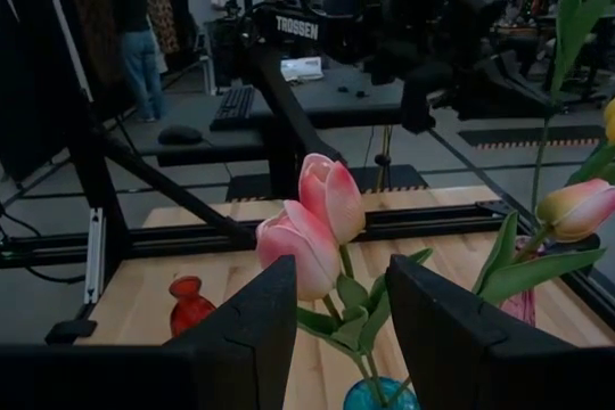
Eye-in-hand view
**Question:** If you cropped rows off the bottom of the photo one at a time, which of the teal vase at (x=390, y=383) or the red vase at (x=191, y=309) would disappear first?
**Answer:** the teal vase

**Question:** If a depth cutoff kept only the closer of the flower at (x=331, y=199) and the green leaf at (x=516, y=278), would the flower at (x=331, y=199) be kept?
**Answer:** yes

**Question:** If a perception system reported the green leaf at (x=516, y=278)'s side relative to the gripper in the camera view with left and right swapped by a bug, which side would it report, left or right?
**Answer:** left

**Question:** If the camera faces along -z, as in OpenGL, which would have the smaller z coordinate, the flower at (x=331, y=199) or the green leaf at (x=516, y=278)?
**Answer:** the green leaf

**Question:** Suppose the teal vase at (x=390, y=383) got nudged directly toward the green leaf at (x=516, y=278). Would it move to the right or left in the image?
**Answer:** right

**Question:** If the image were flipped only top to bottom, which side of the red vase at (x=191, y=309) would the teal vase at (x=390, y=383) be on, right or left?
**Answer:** right

